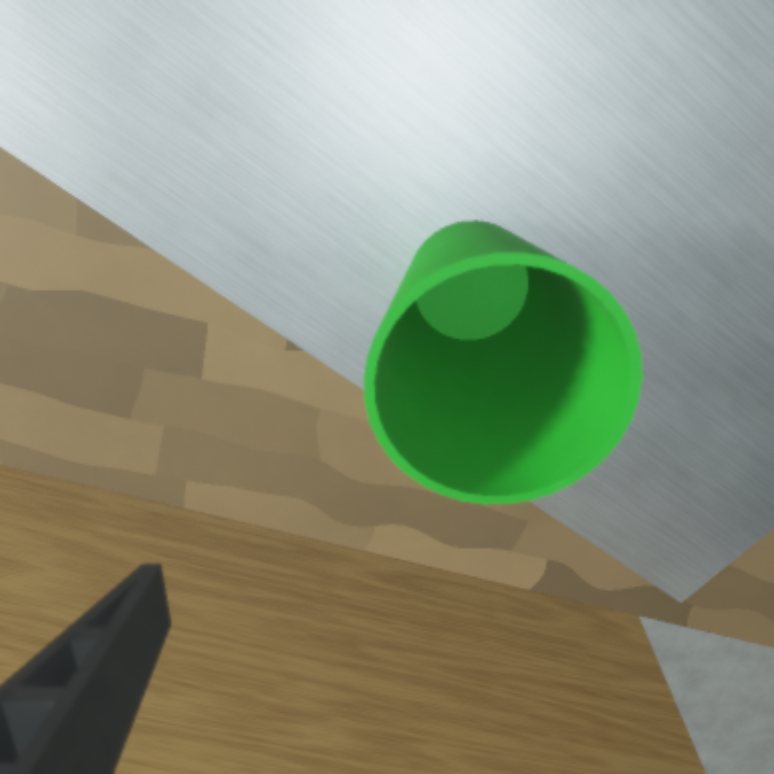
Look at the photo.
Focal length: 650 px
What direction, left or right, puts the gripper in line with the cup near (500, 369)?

Right

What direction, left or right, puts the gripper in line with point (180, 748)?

Left

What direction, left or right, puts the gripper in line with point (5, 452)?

Left

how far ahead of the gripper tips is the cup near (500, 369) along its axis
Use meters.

0.147 meters

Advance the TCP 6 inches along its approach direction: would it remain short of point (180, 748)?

Yes

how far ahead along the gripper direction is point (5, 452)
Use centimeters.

18.8 centimeters

